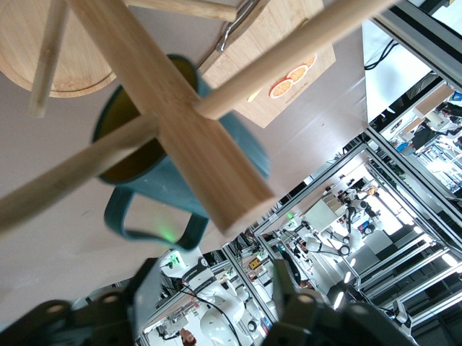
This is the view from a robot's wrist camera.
In the image from the wrist camera, what shift lines the gripper up on the cutting board at pixel (x=273, y=21)?

72 mm right / 279 mm up

Distance of the cutting board at pixel (x=273, y=21) from the lens?

about 434 mm

